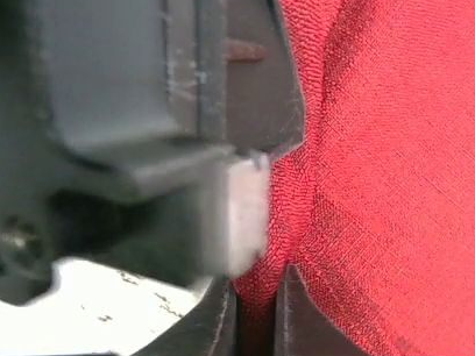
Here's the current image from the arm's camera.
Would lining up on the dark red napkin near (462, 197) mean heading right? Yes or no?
Yes

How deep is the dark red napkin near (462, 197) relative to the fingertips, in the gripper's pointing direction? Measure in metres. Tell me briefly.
Around 0.029 m forward.

